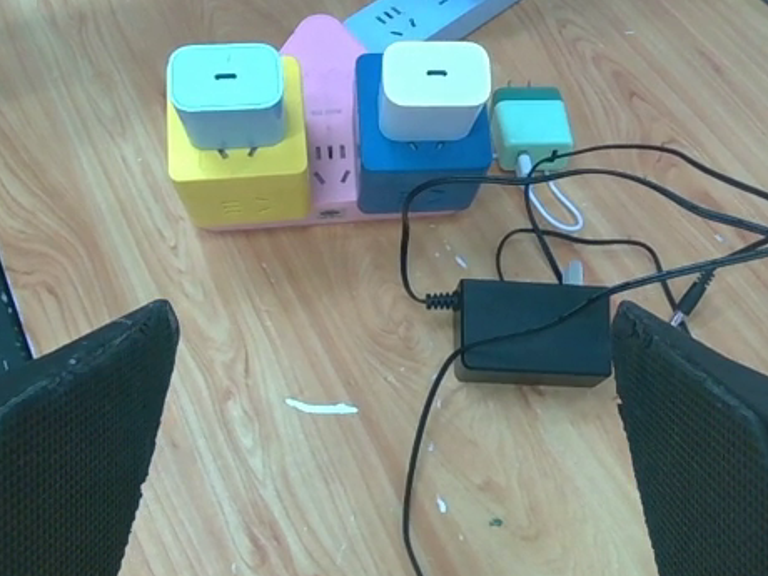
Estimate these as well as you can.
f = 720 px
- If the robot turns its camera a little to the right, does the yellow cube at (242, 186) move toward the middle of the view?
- no
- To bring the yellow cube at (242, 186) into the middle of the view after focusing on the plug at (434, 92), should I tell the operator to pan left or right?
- left
